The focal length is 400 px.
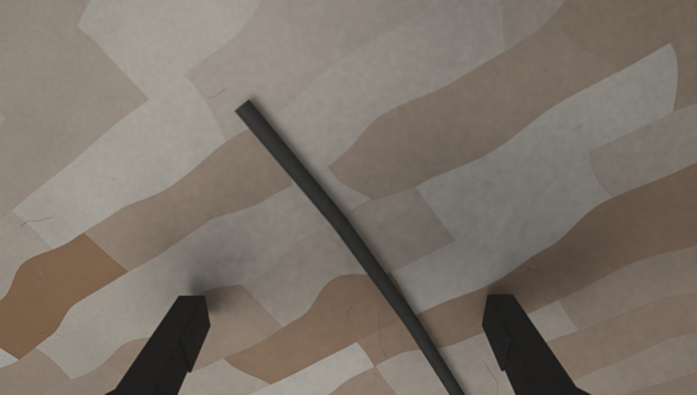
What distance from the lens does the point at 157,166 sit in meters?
0.090

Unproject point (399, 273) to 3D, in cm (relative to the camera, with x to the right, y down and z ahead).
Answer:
(1.3, 1.9, 10.1)

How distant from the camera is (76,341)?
0.114 metres

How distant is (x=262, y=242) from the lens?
0.321ft

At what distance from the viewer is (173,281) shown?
104mm

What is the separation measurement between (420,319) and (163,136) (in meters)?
0.078

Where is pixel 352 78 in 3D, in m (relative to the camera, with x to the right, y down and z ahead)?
(0.001, -0.024, 0.080)

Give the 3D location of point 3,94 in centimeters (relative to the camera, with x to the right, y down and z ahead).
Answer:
(-7.2, -2.2, 8.3)

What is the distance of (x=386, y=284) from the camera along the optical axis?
0.322 ft

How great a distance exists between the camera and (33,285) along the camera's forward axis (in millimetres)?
106

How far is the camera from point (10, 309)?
10.9cm

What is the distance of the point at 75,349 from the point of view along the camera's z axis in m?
0.116

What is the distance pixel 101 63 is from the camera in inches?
3.16
